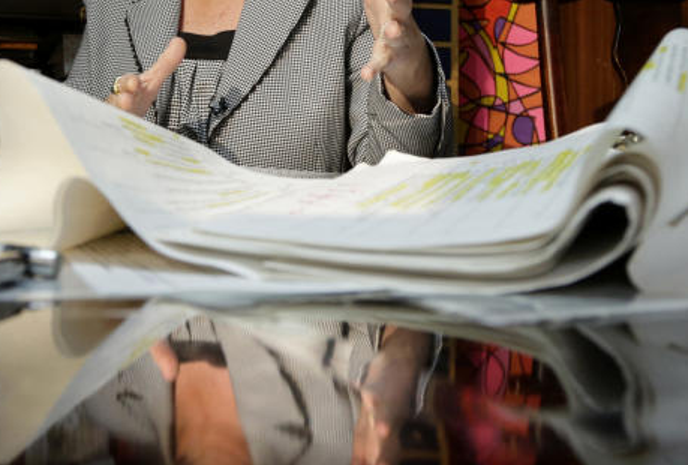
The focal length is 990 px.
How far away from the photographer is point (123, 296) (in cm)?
31

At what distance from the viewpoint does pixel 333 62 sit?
1.53 metres

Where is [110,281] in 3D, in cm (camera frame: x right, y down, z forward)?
(-8, 2, 34)

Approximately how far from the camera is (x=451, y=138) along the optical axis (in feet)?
4.35

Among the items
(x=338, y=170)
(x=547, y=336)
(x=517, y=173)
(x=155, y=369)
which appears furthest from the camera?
(x=338, y=170)

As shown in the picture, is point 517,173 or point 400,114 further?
point 400,114

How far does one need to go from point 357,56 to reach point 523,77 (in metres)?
1.69

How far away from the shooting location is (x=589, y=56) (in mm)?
3258

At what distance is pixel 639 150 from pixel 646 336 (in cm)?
8

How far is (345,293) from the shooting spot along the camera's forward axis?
12.7 inches

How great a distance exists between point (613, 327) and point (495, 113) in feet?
9.57

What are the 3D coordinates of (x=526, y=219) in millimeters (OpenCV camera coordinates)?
(59, -4, 326)

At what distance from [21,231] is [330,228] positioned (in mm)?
149

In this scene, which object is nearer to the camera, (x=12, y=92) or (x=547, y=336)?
(x=547, y=336)

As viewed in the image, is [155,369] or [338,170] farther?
[338,170]

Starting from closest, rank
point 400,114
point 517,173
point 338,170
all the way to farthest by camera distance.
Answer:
point 517,173
point 400,114
point 338,170

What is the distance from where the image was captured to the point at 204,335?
25cm

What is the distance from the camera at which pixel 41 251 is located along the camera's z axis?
0.35 meters

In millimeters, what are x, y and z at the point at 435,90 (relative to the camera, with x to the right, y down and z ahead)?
(112, -176, 1234)

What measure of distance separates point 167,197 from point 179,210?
1cm

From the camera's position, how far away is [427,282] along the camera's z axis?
1.10 feet

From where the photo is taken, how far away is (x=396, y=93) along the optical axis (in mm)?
1193

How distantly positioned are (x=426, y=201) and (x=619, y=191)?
114mm
